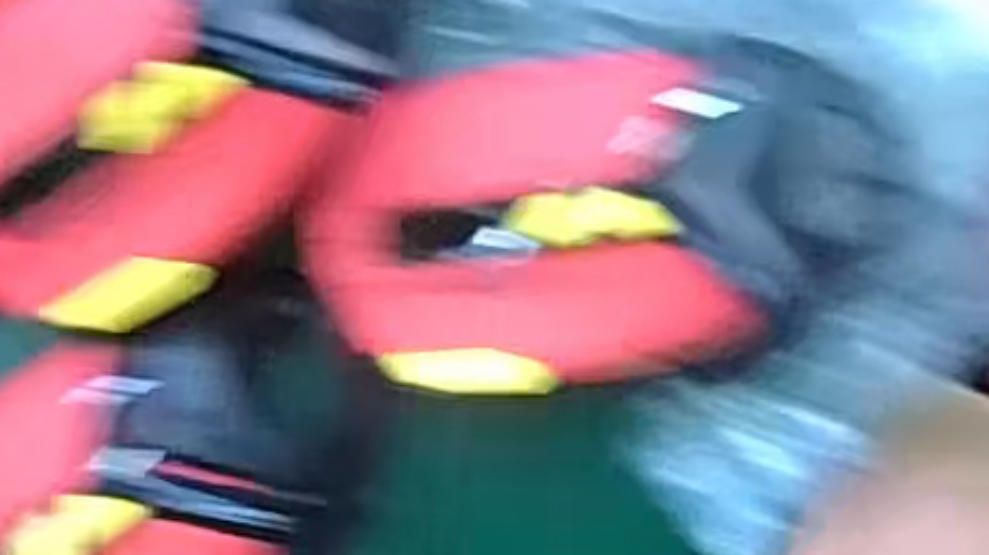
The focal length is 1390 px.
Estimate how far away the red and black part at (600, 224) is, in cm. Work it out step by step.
Endpoints: (300, 256), (893, 180)
Actual size ≈ 12.0 cm
Apparent size = sqrt((893 - 300)^2 + (256 - 180)^2) = 598 px
Distance from the camera = focal length * actual size / apparent size = 1390 * 12.0 / 598 = 27.9 cm
